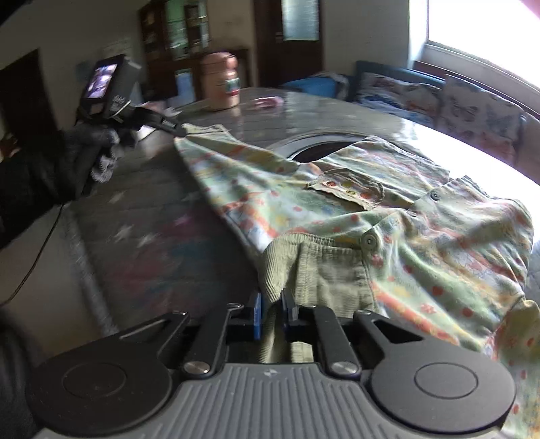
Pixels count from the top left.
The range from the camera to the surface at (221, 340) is 7.2 cm.
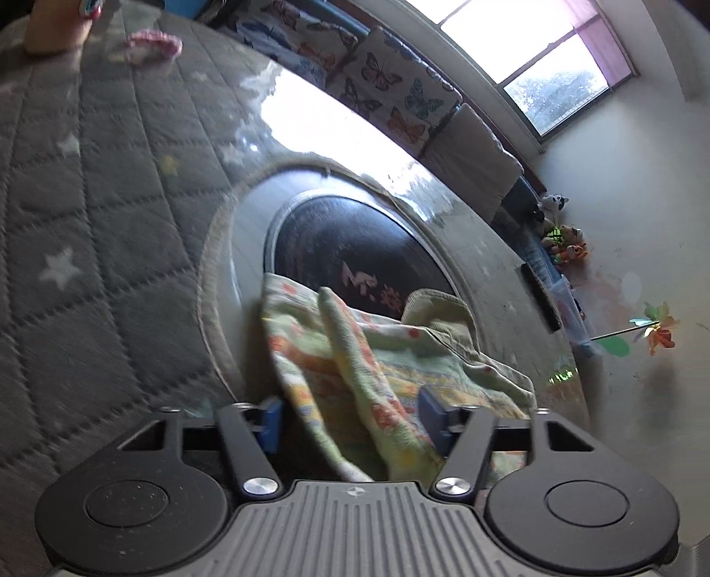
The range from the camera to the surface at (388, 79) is 131.3 cm.
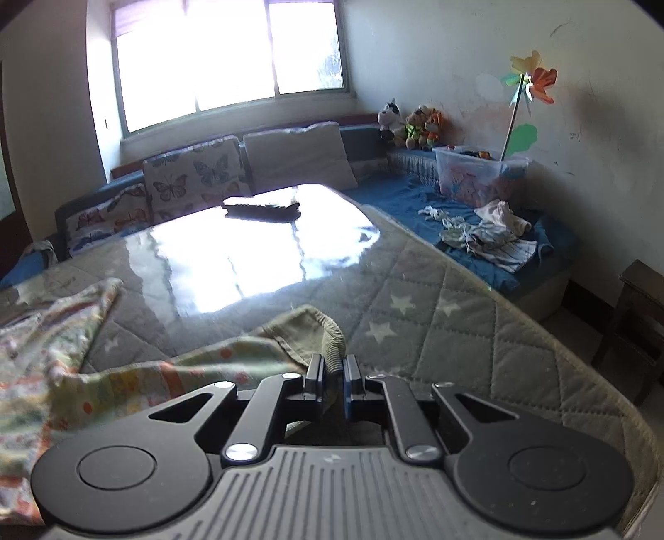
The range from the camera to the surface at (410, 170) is 170.6 cm.
